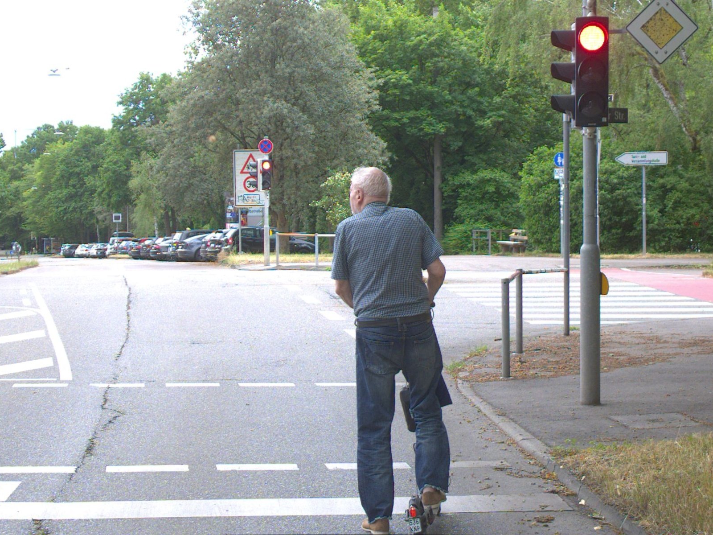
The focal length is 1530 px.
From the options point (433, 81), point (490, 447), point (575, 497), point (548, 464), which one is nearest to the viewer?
point (575, 497)

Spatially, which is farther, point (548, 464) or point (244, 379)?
point (244, 379)

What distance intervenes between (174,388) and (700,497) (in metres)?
7.49

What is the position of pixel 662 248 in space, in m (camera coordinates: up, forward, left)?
(0.55, 44.00, -8.79)

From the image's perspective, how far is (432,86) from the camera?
60586mm

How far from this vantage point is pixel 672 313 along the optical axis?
2440 cm

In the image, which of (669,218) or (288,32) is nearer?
(669,218)

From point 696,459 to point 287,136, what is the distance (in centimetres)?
4357

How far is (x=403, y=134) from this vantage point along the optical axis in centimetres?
6372

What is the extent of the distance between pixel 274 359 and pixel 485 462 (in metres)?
7.13

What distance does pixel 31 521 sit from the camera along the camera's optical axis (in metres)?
7.94

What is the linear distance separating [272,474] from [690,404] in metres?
4.31

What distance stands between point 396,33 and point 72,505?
5473 cm

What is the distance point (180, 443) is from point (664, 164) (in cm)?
3293

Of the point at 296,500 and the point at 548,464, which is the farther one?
the point at 548,464

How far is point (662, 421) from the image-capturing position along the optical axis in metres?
11.4

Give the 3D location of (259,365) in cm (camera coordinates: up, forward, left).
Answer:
(-104, 1633, 104)

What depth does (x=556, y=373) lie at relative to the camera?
605 inches

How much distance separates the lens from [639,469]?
28.1ft

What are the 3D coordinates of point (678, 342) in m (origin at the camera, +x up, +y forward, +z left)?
(-0.91, 18.82, -3.96)

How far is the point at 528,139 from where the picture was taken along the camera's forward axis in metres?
63.1

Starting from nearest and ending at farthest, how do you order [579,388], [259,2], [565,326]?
[579,388]
[565,326]
[259,2]

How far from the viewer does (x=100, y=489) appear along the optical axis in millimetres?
8980
